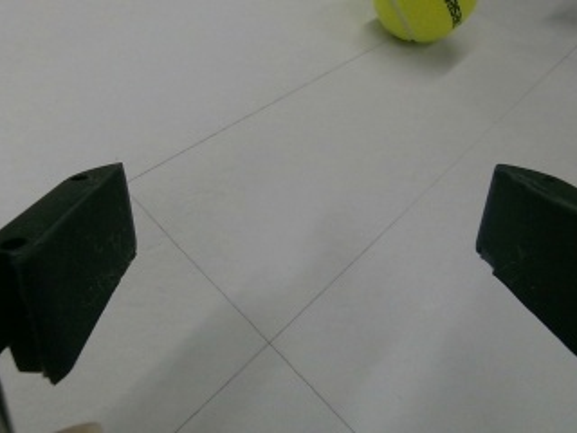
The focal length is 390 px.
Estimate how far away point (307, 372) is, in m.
0.126
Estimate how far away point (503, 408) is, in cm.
12.8
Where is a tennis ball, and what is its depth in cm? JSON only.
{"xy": [421, 20], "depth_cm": 23.7}
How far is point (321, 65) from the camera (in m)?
0.236
